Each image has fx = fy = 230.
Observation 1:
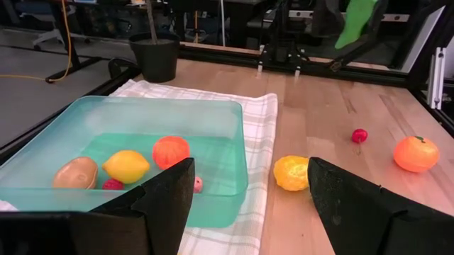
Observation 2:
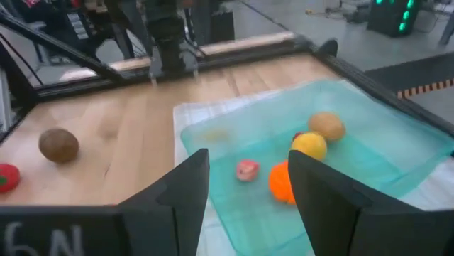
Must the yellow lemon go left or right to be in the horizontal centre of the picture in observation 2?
left
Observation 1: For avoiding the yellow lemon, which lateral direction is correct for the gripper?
right
